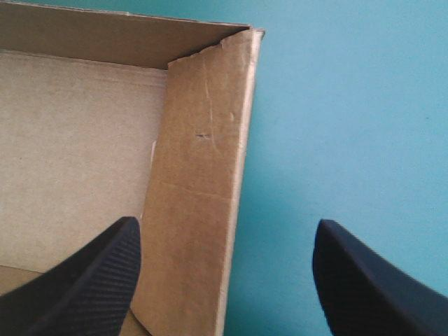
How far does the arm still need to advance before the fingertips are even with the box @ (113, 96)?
18.6 cm
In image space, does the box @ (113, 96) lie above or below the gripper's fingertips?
above
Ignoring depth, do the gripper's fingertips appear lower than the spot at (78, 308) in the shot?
no
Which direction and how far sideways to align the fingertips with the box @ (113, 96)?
9.5 cm to the left
